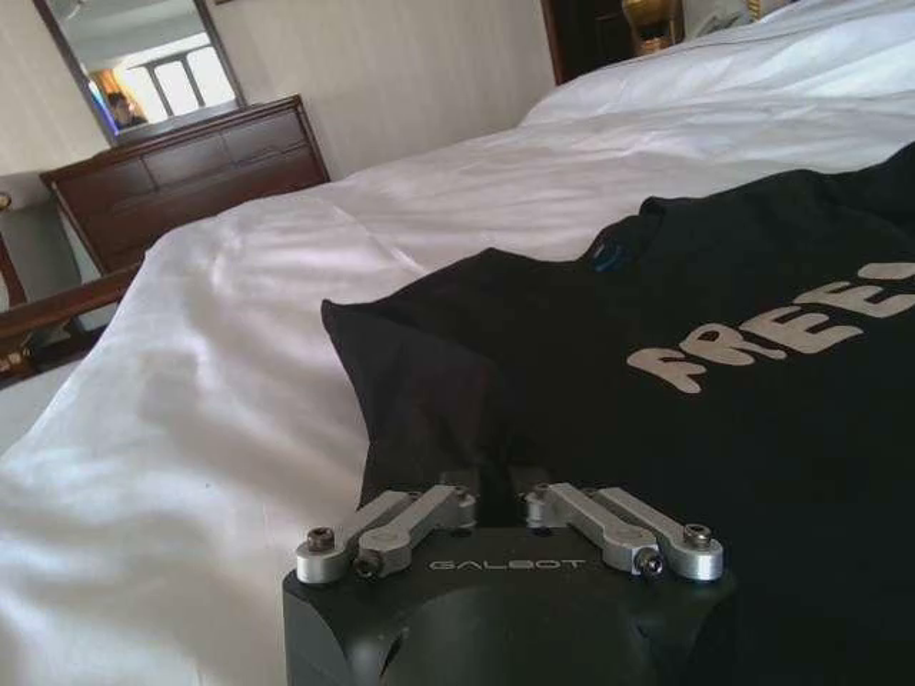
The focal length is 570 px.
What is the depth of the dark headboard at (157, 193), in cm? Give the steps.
Actual size ≈ 112.4 cm
Endpoints: (73, 224), (313, 136)
Apparent size = √((313 - 73)² + (224 - 136)²) = 256 px
Distance = focal length × actual size / apparent size = 570 × 112.4 / 256 = 250.3 cm
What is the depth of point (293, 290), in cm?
59.6
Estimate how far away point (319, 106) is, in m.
3.06
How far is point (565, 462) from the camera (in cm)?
23.9
